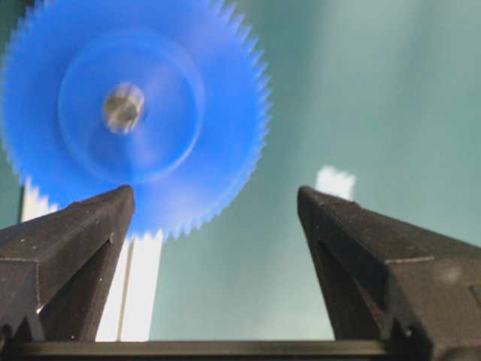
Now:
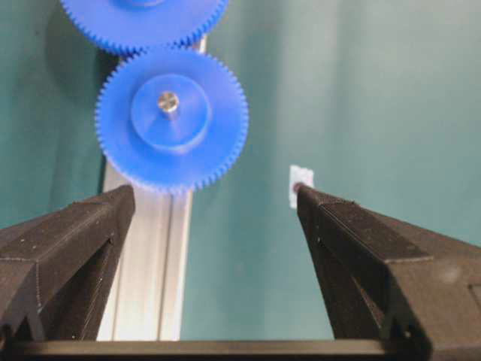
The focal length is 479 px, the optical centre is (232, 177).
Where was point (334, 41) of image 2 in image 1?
out of view
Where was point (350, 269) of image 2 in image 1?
on the gripper
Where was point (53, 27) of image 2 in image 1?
out of view
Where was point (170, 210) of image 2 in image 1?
hidden
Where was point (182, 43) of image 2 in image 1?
out of view
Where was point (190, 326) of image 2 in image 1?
out of view
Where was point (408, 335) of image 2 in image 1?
on the gripper
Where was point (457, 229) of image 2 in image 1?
out of view
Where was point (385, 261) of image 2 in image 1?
on the gripper
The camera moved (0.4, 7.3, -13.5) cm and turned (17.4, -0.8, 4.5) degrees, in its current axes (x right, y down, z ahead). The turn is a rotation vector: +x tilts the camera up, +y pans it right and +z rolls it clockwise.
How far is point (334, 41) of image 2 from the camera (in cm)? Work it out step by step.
Same point in image 1: out of view, so can't triangulate
Depth ≈ 40.0 cm
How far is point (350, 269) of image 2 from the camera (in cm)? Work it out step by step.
Same point in image 1: it moves with the camera, so can't triangulate
Depth ≈ 12.2 cm
